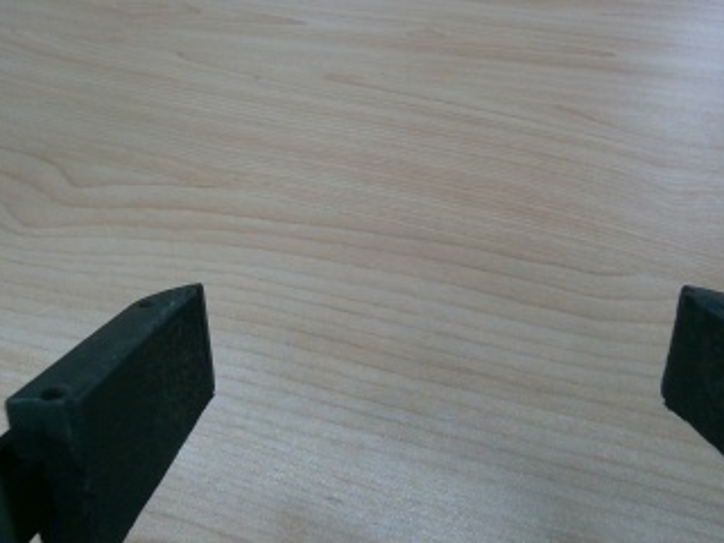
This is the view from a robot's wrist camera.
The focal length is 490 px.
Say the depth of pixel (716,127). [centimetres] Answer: ~20.8 centimetres
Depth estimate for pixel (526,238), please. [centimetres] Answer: ~17.6 centimetres
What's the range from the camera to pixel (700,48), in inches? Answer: ~9.9 inches
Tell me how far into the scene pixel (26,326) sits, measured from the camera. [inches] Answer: ~6.6 inches
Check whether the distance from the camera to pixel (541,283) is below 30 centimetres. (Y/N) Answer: Y
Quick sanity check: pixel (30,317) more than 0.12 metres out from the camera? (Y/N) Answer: Y
